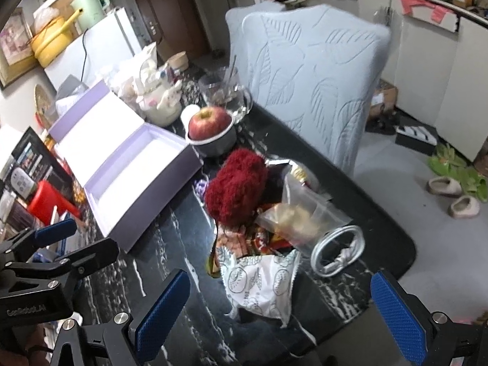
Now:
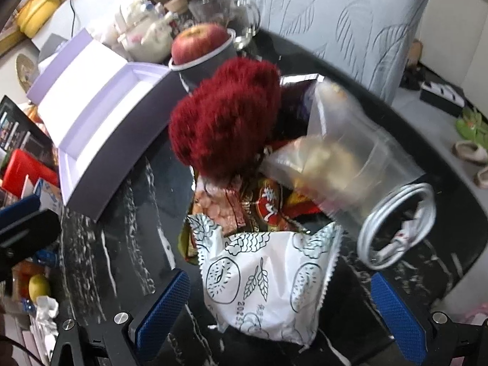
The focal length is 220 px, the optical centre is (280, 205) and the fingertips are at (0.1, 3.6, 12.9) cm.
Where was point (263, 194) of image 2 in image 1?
[257, 236]
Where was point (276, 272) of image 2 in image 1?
[265, 275]
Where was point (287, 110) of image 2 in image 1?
[271, 181]
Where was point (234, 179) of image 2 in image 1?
[241, 227]
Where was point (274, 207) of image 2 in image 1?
[264, 242]
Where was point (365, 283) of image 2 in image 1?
[320, 287]
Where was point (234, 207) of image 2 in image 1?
[241, 243]
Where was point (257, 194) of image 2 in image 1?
[254, 235]
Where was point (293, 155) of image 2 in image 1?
[273, 214]
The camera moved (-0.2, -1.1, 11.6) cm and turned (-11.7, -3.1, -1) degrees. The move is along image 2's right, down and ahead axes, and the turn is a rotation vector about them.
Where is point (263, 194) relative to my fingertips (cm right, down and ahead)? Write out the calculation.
Same point in image 1: (257, 236)
Lens distortion: small
With the camera's turn undone = (257, 236) rotated by (11.7, 3.1, 1) degrees = (269, 191)
Shift in x = 269 - 263 = 6 px, too small to triangulate
Estimated depth ≈ 13.8 cm
Right of the camera = (x - centre x) * depth / focal length = (263 - 280) * 13.8 / 220 = -1.1 cm
Down from the camera = (y - centre y) * depth / focal length = (194 - 205) * 13.8 / 220 = -0.7 cm
From the fingertips = (right, down, depth) - fingertips = (-1.1, -0.7, 13.8) - (0.1, 3.6, 12.9) = (-1.2, -4.3, 0.9) cm
If I closed now, would that point be between the fingertips? no
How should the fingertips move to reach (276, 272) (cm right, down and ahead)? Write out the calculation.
Same point in image 1: (265, 275)
Lens distortion: small
With the camera's turn undone = (265, 275) rotated by (11.7, 3.1, 1) degrees = (277, 228)
Shift in y = 228 - 272 = -44 px
Pixels from centre = 228 - 205 = 23 px
Depth = (focal length * move down - pixels from centre * move ahead) / shift = (220 * (-1.1) - 23 * 11.6) / (-44) = (-242 - 266.8) / (-44) = -508.8 / (-44) = 11.6 cm
Right of the camera = (x - centre x) * depth / focal length = (276 - 280) * 11.6 / 220 = -0.2 cm
Down from the camera = (y - centre y) * depth / focal length = (272 - 205) * 11.6 / 220 = 3.5 cm
From the fingertips = (right, down, depth) - fingertips = (-0.2, 3.5, 11.6) - (0.1, 3.6, 12.9) = (-0.3, -0.1, -1.3) cm
If I closed now, would that point be between the fingertips? yes
